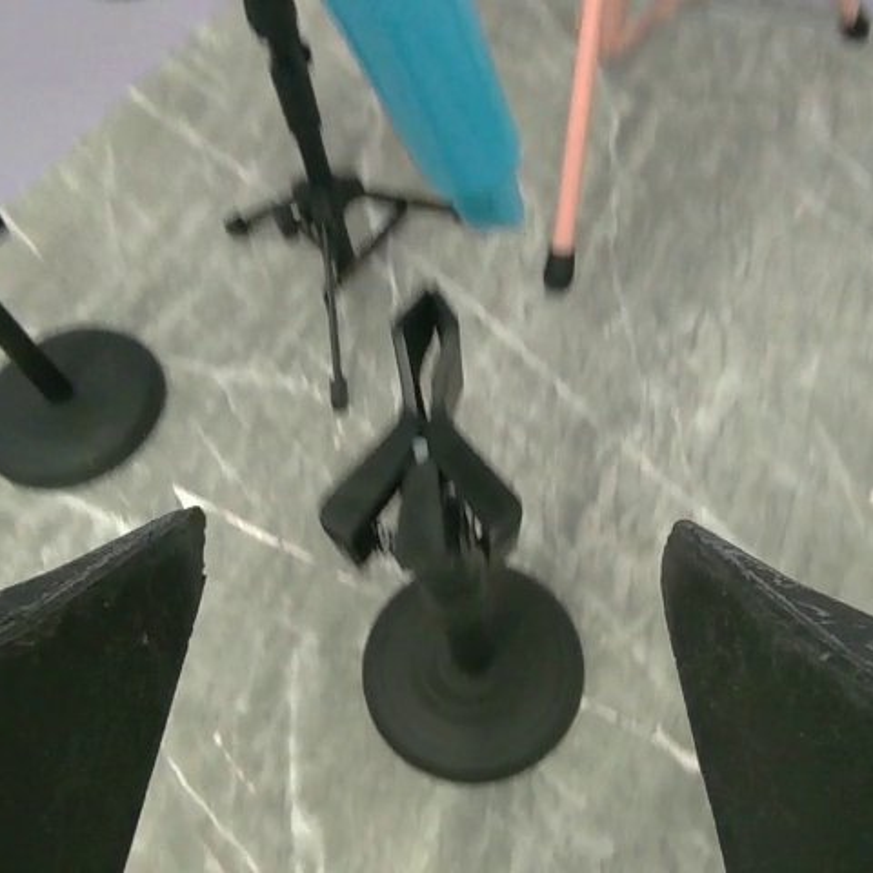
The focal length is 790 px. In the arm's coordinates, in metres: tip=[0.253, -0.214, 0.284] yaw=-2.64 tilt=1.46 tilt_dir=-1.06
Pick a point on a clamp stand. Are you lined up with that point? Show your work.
Clamp stand: at (71, 404)
Going straight down, the gripper lands at: (498, 776)
Offset right in the image ≈ -0.252 m
Offset up in the image ≈ 0.206 m
Image right, in the arm's axes = (cos(yaw), sin(yaw)) = (cos(-2.64), sin(-2.64)) = (-0.877, -0.481)
Image up, in the arm's axes = (-sin(yaw), cos(yaw)) = (0.481, -0.877)
Move = offset right · image right + offset up · image up = -0.252 · (-0.877, -0.481) + 0.206 · (0.481, -0.877) = (0.320, -0.059) m
Target = tip + move = (0.253, -0.214) + (0.320, -0.059) = (0.573, -0.273) m
Length of the move = √(0.320² + (-0.059)²) = 0.325 m
Lined up (within 0.02 m)? 0.325 ≥ 0.02, so no
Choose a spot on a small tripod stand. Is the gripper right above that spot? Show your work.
Small tripod stand: at (308, 217)
Going straight down, the gripper lands at: (498, 776)
Offset right in the image ≈ -0.101 m
Offset up in the image ≈ 0.292 m
Image right, in the arm's axes = (cos(yaw), sin(yaw)) = (cos(-2.64), sin(-2.64)) = (-0.877, -0.481)
Image up, in the arm's axes = (-sin(yaw), cos(yaw)) = (0.481, -0.877)
Move = offset right · image right + offset up · image up = -0.101 · (-0.877, -0.481) + 0.292 · (0.481, -0.877) = (0.229, -0.208) m
Target = tip + move = (0.253, -0.214) + (0.229, -0.208) = (0.482, -0.422) m
Length of the move = √(0.229² + (-0.208)²) = 0.309 m
Lined up (within 0.02 m)? 0.309 ≥ 0.02, so no
